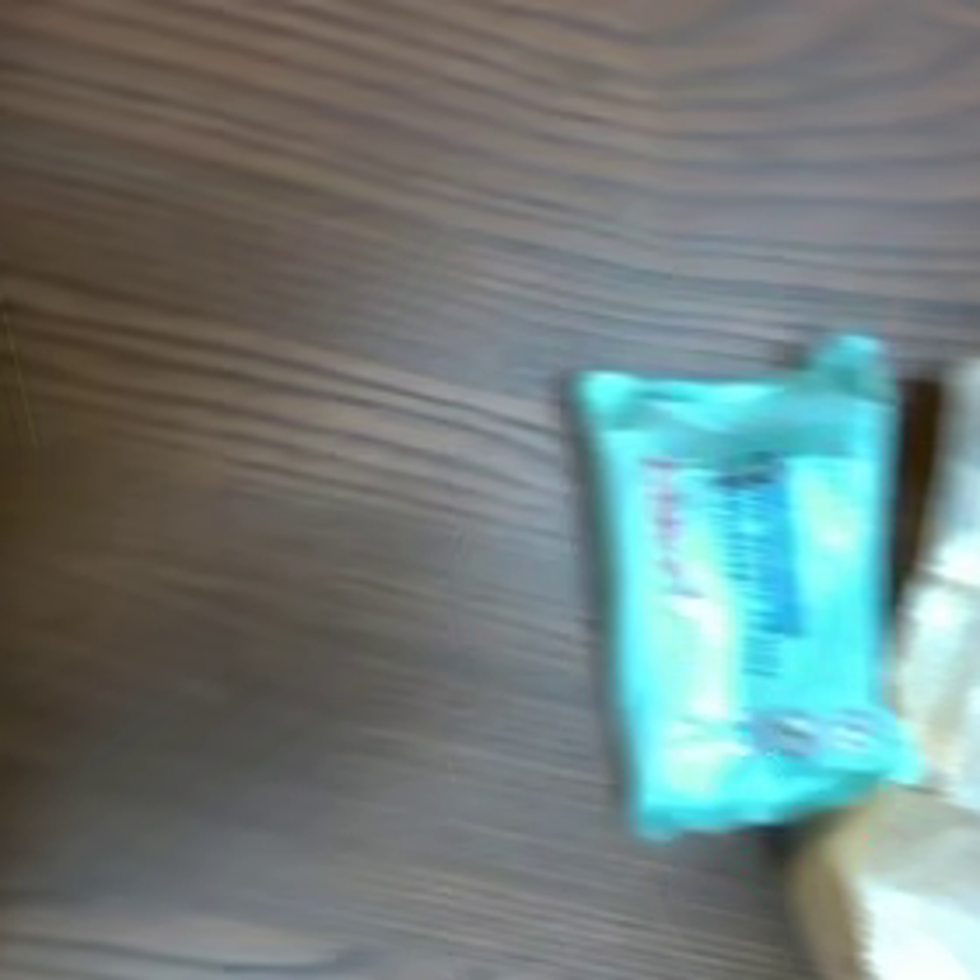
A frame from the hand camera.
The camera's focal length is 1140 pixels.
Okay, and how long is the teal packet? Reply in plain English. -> 117 mm.
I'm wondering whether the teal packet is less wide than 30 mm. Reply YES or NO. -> NO
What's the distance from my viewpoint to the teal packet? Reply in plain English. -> It's roughly 287 mm from the lens.
